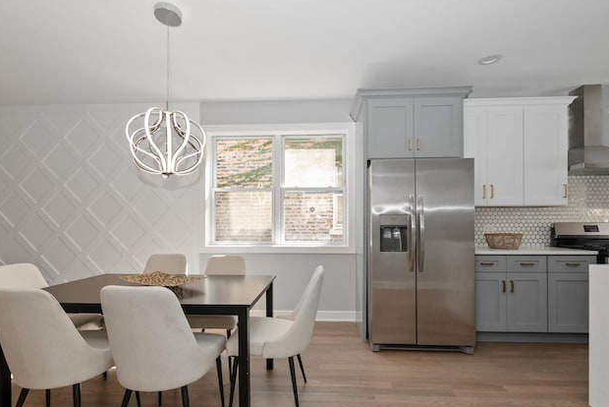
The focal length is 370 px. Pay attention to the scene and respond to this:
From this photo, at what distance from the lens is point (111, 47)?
113 inches

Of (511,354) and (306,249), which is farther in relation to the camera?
(306,249)

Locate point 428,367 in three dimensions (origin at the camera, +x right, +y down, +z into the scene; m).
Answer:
(0.98, 1.29, 2.95)

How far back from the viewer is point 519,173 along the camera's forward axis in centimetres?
368

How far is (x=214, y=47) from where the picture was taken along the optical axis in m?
2.89

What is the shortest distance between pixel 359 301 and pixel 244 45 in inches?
105

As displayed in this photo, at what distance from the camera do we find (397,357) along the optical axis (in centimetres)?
315

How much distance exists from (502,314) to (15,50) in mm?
4752

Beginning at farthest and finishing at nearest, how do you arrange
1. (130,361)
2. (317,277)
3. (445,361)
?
1. (445,361)
2. (317,277)
3. (130,361)

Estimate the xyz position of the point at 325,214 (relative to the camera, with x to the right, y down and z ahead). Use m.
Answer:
(0.24, 0.13, 4.31)

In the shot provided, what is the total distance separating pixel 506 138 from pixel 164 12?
3.21 metres

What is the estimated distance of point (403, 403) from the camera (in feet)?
7.71

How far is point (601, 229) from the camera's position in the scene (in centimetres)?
385

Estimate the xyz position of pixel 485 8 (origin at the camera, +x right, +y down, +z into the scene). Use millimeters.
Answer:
(1140, -1227, 2351)

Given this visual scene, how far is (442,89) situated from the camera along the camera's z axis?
3400 mm

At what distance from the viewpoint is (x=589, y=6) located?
2330 millimetres

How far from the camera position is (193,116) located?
4.29 m

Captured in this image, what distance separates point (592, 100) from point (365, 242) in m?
2.61

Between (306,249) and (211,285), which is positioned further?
(306,249)

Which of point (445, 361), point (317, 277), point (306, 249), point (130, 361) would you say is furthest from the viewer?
point (306, 249)

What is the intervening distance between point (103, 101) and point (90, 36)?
1.67m

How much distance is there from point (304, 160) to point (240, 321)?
8.85ft

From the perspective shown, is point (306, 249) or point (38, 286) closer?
point (38, 286)
